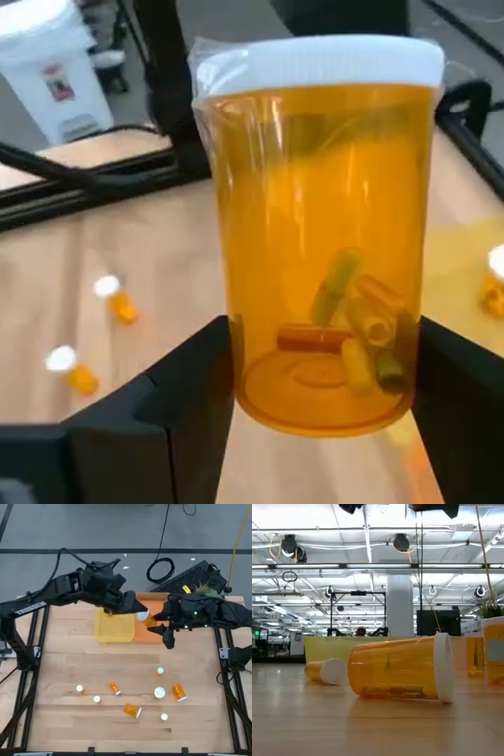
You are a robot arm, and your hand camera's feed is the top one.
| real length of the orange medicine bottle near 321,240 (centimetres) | 6.8 |
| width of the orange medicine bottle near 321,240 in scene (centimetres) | 3.8 |
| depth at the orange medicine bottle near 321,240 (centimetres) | 7.8 |
